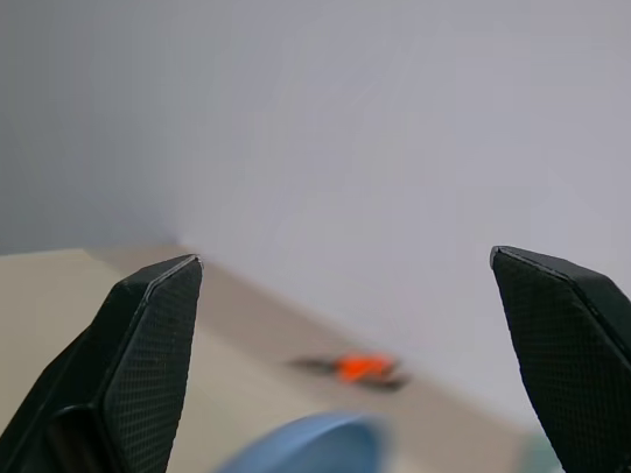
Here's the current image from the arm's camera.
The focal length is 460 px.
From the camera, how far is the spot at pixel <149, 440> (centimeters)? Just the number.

6.9

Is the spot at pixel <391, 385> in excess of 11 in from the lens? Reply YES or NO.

YES.

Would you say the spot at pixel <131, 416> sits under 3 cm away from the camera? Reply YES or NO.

NO.

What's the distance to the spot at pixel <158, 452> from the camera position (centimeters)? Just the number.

7.2

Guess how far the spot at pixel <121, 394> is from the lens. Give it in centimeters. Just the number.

6.1

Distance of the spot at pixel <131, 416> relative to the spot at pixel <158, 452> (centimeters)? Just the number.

1.2

